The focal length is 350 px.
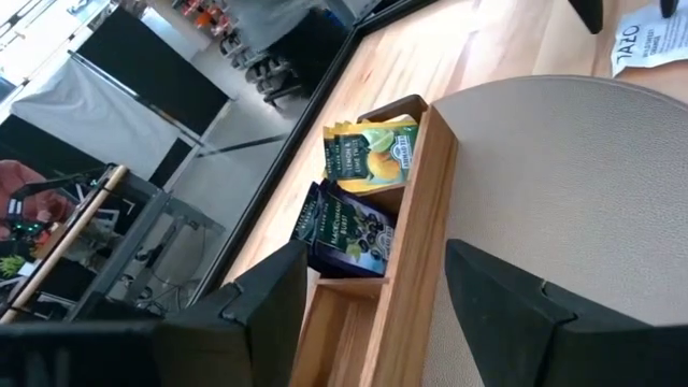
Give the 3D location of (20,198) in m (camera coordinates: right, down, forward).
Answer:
(-2.184, 0.010, 2.310)

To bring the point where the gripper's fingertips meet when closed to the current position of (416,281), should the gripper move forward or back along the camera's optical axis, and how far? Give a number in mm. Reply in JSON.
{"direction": "forward", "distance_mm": 125}

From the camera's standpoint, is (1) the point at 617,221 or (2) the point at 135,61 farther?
(2) the point at 135,61

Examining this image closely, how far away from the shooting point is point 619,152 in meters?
0.218

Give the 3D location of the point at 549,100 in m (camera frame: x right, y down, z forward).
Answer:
(0.162, -0.077, 0.276)

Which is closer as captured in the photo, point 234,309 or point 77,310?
point 234,309

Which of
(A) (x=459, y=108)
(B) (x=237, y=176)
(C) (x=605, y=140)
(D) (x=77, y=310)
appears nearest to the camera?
(C) (x=605, y=140)

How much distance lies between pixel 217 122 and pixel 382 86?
4.571 meters

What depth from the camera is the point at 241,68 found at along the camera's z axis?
3276 millimetres

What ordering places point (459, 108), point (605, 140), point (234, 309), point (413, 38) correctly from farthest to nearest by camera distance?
point (413, 38) → point (459, 108) → point (605, 140) → point (234, 309)

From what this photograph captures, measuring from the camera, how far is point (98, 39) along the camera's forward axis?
370.6 cm

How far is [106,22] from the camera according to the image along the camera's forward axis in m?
3.745

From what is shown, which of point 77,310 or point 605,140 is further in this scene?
point 77,310

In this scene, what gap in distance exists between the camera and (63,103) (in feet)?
11.729

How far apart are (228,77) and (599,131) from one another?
191.86 inches

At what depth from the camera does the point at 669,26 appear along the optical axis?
24.0 centimetres

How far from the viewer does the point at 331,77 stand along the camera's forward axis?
0.596m

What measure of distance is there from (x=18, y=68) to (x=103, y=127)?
0.889 m

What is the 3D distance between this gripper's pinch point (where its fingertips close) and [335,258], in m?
0.134

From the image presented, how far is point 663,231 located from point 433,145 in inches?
6.00

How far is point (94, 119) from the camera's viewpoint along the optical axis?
372.2cm

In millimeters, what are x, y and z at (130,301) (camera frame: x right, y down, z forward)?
(-1565, 758, 2498)

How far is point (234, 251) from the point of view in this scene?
482mm

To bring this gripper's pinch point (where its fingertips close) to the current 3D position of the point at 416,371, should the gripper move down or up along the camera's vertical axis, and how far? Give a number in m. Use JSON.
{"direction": "down", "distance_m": 0.091}

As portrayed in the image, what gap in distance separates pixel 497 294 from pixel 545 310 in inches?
0.55

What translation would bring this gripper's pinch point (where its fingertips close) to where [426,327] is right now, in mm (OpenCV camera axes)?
(43, 69, 124)

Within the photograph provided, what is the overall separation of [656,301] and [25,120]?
466.2 centimetres
